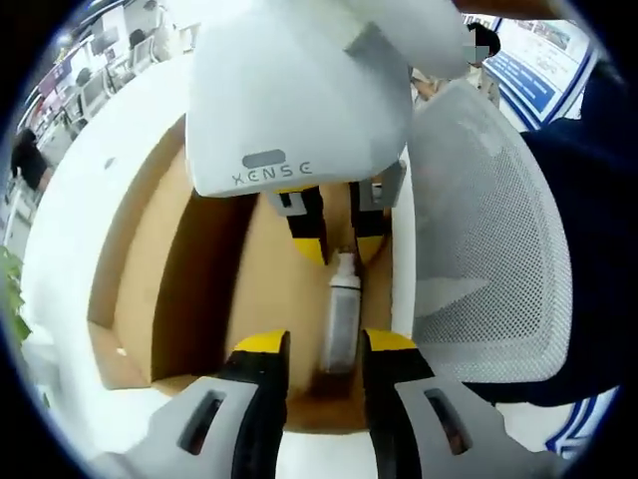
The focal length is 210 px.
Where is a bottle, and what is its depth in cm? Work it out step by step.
Position in the image: (342, 333)
Edges: (329, 312), (359, 315)
Apparent span = √((359 - 329)² + (315 - 312)²) = 30 px
True span ≈ 2.6 cm
Depth = focal length × true span / apparent span = 210 × 2.6 / 30 = 18.2 cm
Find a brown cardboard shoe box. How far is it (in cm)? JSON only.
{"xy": [197, 273], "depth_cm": 15.5}
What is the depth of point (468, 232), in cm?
21.6
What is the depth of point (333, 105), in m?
0.034
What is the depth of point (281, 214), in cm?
14.0
